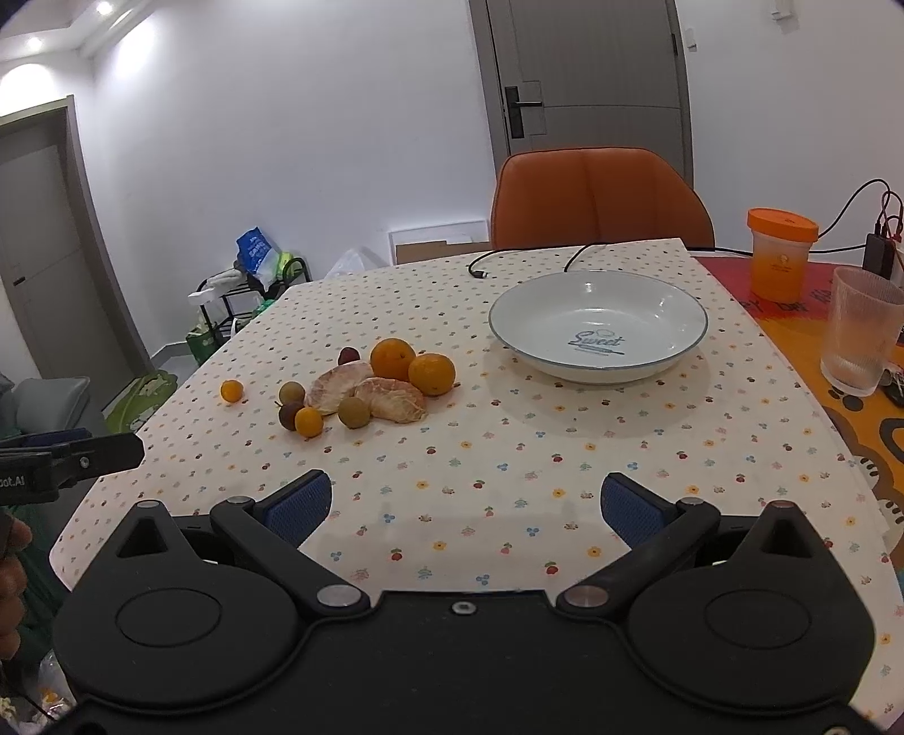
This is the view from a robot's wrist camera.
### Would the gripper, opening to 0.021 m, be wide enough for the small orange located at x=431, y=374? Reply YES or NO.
NO.

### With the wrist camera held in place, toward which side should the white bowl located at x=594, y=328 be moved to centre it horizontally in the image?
Left.

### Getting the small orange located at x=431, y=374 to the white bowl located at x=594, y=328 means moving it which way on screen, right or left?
Right.

